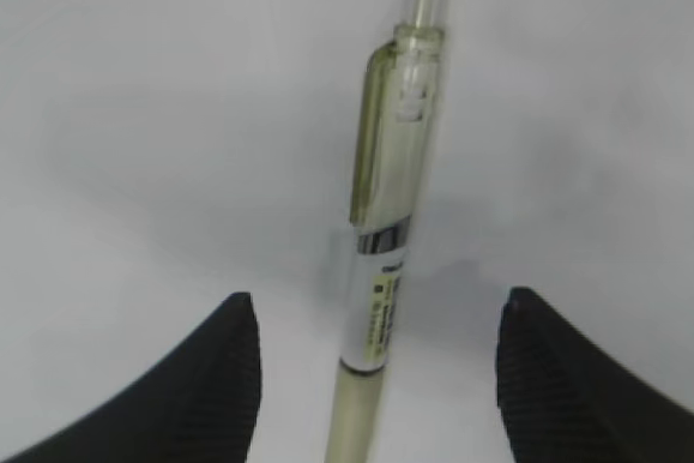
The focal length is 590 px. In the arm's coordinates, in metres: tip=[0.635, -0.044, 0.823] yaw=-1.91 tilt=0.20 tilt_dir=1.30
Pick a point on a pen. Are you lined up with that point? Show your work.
Pen: at (399, 92)
Where the gripper would land: (389, 258)
Error right in the image: about 0.001 m
Error up in the image: about 0.040 m
Image right, in the arm's axes = (cos(yaw), sin(yaw)) = (cos(-1.91), sin(-1.91)) = (-0.333, -0.943)
Image up, in the arm's axes = (-sin(yaw), cos(yaw)) = (0.943, -0.333)
Move = error right * image right + error up * image up = 0.001 * (-0.333, -0.943) + 0.040 * (0.943, -0.333) = (0.037, -0.014) m
Goal = tip + move = (0.635, -0.044) + (0.037, -0.014) = (0.672, -0.058) m
Distance to move = sqrt(0.037^2 + (-0.014)^2) = 0.040 m
Lined up (within 0.02 m)? 0.040 >= 0.02, so no
